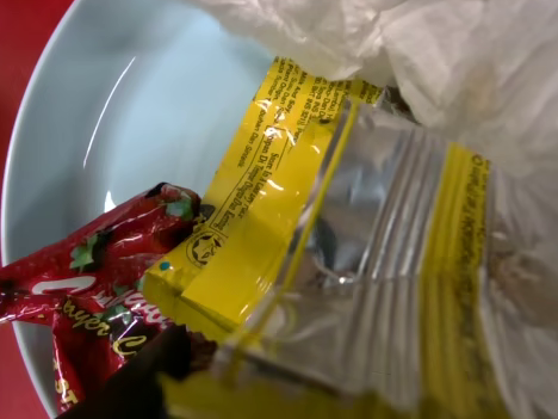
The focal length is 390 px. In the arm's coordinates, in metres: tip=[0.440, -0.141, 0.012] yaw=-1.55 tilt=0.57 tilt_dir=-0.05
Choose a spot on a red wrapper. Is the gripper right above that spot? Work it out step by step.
Red wrapper: pixel (68, 289)
Where the gripper would land: (271, 331)
Gap right in the picture ≈ -0.045 m
Gap up in the picture ≈ 0.014 m
Picture right, in the arm's axes = (cos(yaw), sin(yaw)) = (cos(-1.55), sin(-1.55)) = (0.021, -1.000)
Picture up, in the arm's axes = (-sin(yaw), cos(yaw)) = (1.000, 0.021)
Move = gap right × picture right + gap up × picture up = -0.045 × (0.021, -1.000) + 0.014 × (1.000, 0.021) = (0.013, 0.045) m
Target = tip + move = (0.440, -0.141) + (0.013, 0.045) = (0.453, -0.096) m
Distance to move = √(0.013² + 0.045²) = 0.047 m
Lined up (within 0.02 m)? 0.047 ≥ 0.02, so no
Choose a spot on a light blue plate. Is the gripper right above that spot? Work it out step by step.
Light blue plate: pixel (146, 80)
Where the gripper would land: (271, 331)
Gap right in the picture ≈ -0.037 m
Gap up in the picture ≈ 0.071 m
Picture right, in the arm's axes = (cos(yaw), sin(yaw)) = (cos(-1.55), sin(-1.55)) = (0.021, -1.000)
Picture up, in the arm's axes = (-sin(yaw), cos(yaw)) = (1.000, 0.021)
Move = gap right × picture right + gap up × picture up = -0.037 × (0.021, -1.000) + 0.071 × (1.000, 0.021) = (0.070, 0.038) m
Target = tip + move = (0.440, -0.141) + (0.070, 0.038) = (0.510, -0.103) m
Distance to move = √(0.070² + 0.038²) = 0.080 m
Lined up (within 0.02 m)? 0.080 ≥ 0.02, so no
